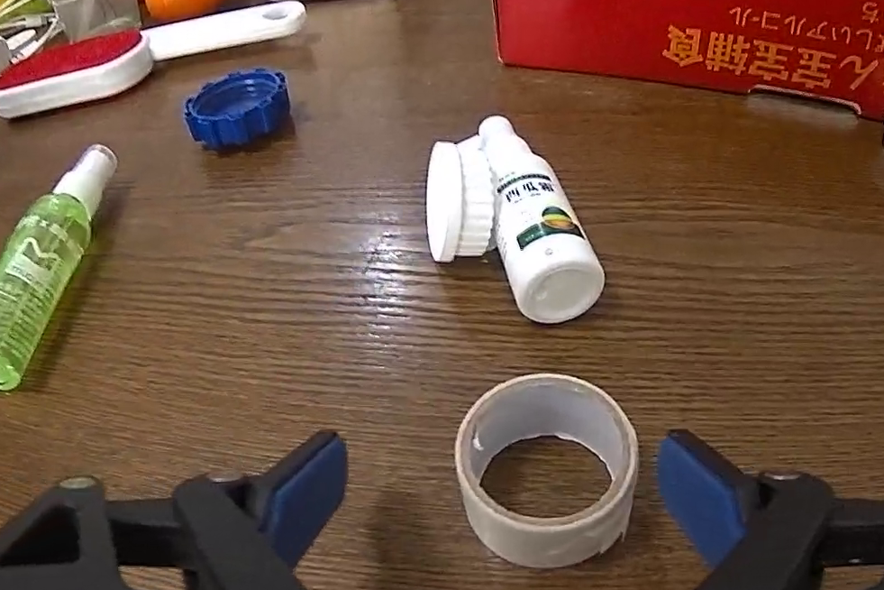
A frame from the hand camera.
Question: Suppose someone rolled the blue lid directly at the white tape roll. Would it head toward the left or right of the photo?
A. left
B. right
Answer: B

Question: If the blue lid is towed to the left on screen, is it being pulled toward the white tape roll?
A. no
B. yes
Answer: A

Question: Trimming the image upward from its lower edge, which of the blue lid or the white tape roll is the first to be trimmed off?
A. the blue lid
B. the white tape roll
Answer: B

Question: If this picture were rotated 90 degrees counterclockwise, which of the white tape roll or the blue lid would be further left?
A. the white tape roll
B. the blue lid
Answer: B

